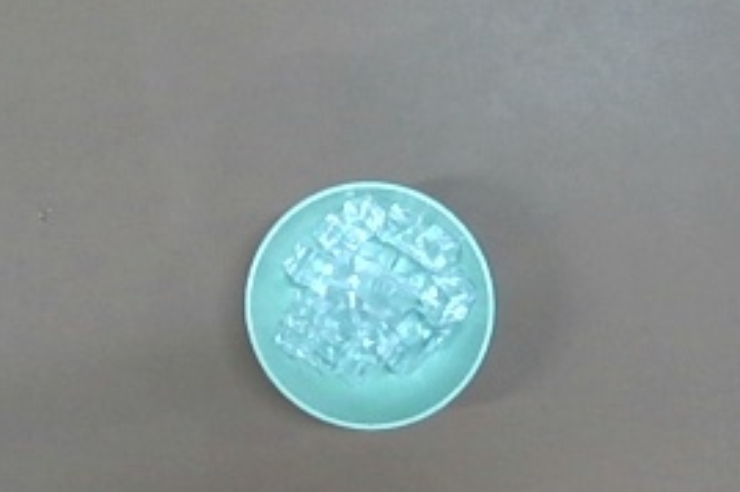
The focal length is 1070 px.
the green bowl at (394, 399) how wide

Around 13.5 centimetres, I'd say.

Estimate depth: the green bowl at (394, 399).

It's roughly 59.3 centimetres from the lens.

